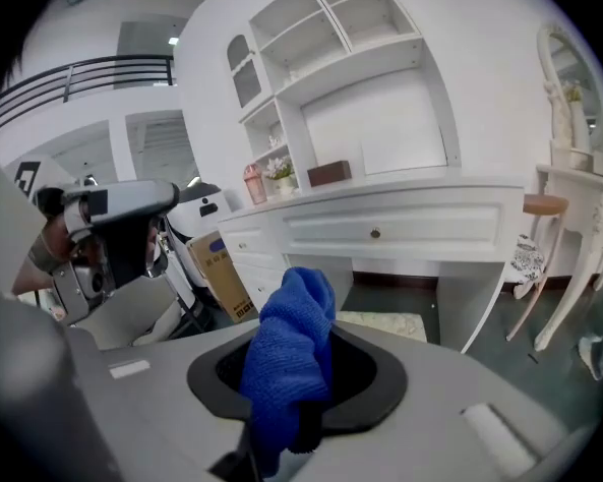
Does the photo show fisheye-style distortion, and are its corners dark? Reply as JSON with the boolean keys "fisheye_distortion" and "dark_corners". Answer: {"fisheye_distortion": true, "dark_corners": true}
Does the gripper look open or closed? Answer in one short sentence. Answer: The gripper looks closed on a blue cloth.
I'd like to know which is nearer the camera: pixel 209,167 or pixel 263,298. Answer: Pixel 263,298.
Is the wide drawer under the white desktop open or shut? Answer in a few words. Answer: It is shut.
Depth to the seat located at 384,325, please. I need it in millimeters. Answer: About 327 mm.
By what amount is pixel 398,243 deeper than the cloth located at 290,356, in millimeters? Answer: About 236 mm.
